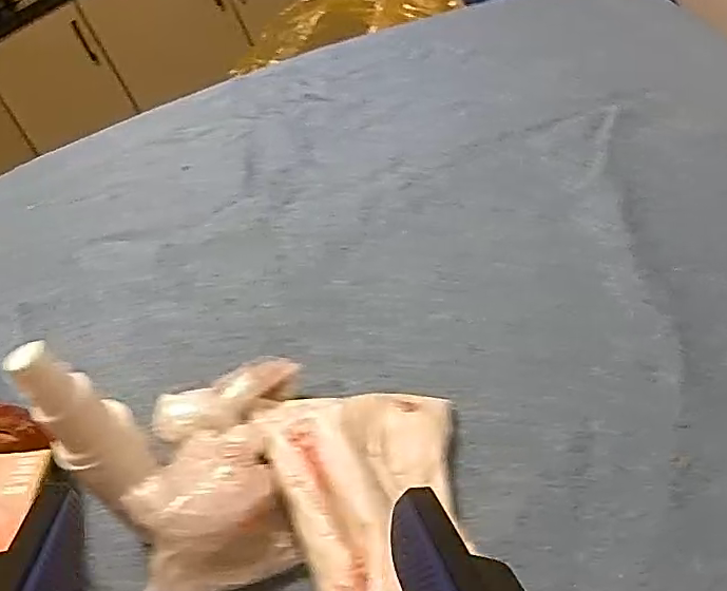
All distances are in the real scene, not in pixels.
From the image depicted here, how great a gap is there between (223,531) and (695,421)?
16.7cm

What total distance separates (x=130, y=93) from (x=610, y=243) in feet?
5.248

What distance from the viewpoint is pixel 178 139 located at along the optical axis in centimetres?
50.3

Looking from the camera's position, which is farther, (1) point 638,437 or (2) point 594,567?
(1) point 638,437

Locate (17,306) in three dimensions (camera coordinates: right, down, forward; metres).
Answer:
(-0.232, 0.006, 0.390)

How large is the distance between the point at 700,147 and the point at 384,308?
0.197 metres

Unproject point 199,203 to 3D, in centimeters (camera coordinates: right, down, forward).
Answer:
(-10.6, -6.1, 41.2)

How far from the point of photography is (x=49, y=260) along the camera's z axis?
0.424 metres

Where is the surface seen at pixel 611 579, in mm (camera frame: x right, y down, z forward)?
(80, 84, 175)

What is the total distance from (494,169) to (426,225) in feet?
0.183

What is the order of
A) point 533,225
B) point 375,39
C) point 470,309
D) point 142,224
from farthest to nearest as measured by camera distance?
1. point 375,39
2. point 142,224
3. point 533,225
4. point 470,309

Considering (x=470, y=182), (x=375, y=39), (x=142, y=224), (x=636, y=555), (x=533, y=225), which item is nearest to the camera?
(x=636, y=555)

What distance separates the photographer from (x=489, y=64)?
44.1 centimetres

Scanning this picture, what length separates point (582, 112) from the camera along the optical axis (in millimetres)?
364

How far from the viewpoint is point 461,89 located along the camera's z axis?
425mm

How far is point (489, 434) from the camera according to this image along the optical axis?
0.228 meters

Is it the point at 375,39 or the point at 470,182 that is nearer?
the point at 470,182

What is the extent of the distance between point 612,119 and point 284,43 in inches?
31.26

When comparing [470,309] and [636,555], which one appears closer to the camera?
[636,555]

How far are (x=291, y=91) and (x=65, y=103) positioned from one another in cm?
137.5

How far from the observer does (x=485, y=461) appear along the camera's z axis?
0.220m

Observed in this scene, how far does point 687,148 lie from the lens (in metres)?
0.313

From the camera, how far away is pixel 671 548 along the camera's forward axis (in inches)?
6.90
